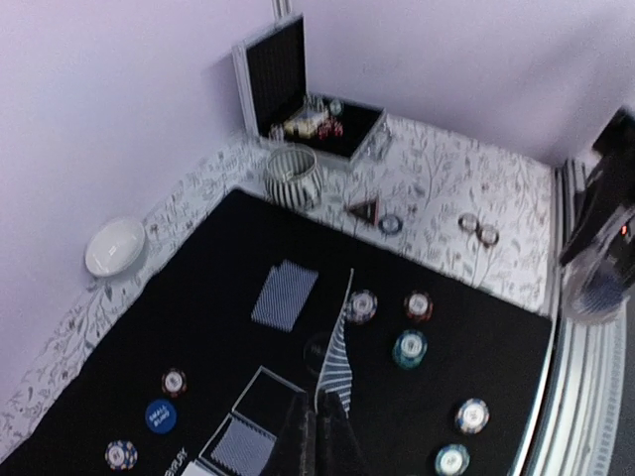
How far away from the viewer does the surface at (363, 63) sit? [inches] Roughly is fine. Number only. 29
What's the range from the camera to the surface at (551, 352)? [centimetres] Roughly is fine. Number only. 38
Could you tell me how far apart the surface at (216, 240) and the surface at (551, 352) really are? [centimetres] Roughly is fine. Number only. 56
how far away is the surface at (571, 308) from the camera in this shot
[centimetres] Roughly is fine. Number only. 14
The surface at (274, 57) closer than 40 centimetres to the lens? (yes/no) No
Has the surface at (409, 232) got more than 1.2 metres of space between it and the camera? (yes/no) No
